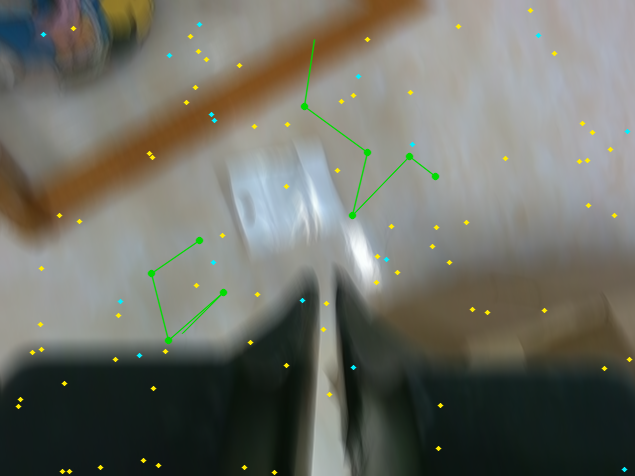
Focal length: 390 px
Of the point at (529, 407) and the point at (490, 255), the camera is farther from the point at (490, 255).
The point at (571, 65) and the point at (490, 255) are 0.185 m apart.
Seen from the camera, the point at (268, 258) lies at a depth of 0.247 m.
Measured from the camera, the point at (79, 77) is 0.208 m away.
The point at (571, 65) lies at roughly 0.326 m from the camera.
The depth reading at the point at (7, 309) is 0.209 m.
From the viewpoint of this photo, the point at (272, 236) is 0.244 m away.
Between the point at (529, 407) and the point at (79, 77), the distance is 0.252 m.
